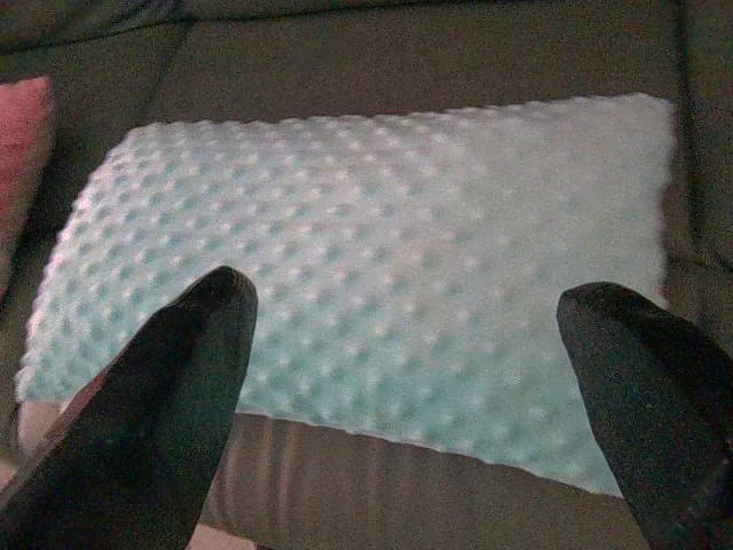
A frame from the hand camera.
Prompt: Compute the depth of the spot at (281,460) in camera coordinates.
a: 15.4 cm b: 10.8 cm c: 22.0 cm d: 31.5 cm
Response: d

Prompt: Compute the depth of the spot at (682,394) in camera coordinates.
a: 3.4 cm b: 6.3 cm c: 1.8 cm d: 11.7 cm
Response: b

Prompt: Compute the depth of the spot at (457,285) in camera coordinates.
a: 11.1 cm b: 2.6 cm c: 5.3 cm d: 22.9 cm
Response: d

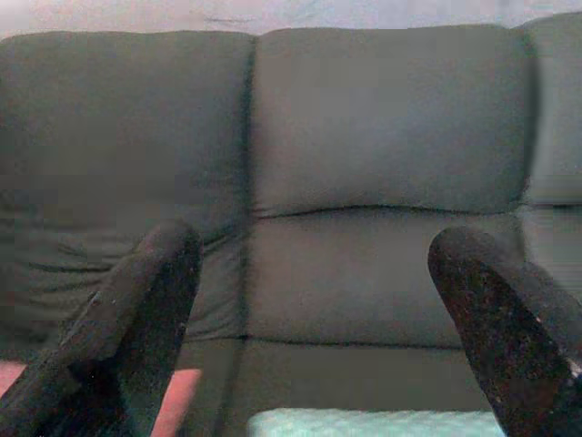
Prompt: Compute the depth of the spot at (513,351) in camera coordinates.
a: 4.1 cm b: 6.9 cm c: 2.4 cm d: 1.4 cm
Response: b

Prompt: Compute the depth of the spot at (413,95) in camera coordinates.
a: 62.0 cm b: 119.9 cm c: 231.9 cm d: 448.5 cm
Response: a

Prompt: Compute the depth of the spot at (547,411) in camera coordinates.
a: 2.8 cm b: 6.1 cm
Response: b

